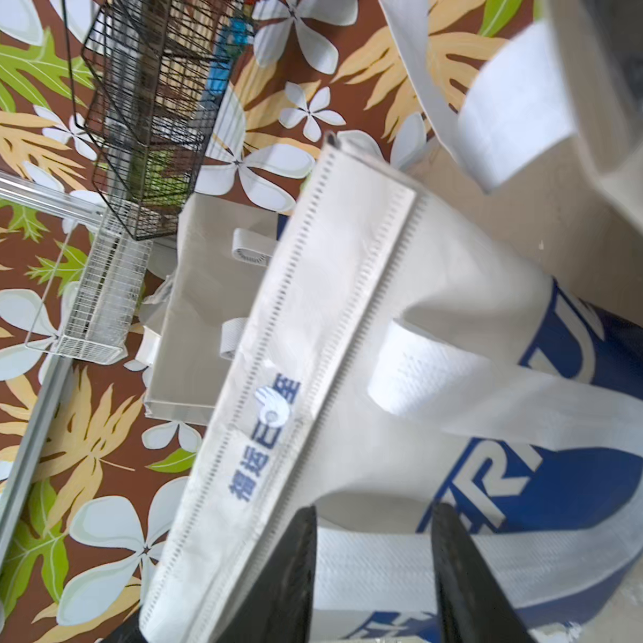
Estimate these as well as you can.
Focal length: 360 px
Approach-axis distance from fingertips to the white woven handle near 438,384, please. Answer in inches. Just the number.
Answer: 1.1
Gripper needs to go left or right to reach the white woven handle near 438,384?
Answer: right
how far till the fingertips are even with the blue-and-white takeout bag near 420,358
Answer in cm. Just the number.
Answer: 3.2
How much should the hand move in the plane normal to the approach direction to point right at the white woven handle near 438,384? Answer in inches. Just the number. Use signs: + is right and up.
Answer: 0.8, 0.9
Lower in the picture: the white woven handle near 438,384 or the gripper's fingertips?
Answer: the gripper's fingertips
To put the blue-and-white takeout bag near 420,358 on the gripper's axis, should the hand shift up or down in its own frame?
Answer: up
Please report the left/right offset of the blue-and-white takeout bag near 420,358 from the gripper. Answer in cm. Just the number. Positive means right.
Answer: 1.5
